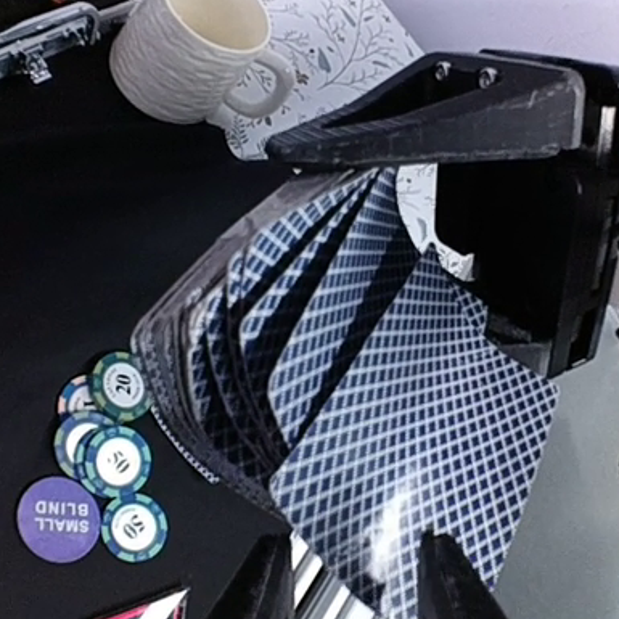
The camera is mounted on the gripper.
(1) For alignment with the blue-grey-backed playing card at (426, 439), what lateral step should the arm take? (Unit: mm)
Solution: 15 millimetres to the right
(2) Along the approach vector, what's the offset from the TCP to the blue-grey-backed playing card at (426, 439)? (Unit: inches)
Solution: 1.0 inches
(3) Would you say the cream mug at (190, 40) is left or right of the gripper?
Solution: left
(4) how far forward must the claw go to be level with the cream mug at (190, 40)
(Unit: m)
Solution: 0.288 metres
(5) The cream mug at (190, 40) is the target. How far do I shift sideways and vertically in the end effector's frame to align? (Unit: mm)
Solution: 106 millimetres to the left, 88 millimetres up
